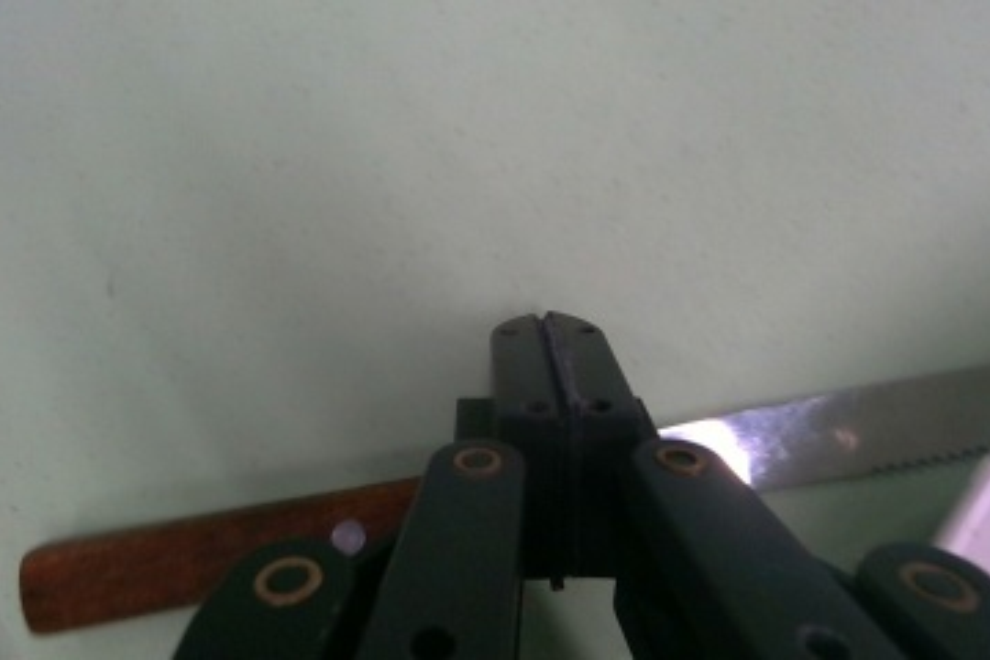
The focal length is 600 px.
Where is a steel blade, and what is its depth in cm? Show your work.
Location: (856, 433)
Opposite edges: (862, 389), (875, 470)
Apparent size = √((875 - 862)² + (470 - 389)²) = 82 px
True size ≈ 1.5 cm
Depth = focal length · true size / apparent size = 600 · 1.5 / 82 = 11.0 cm
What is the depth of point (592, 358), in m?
0.086
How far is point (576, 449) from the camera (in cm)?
7.5
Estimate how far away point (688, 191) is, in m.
0.115
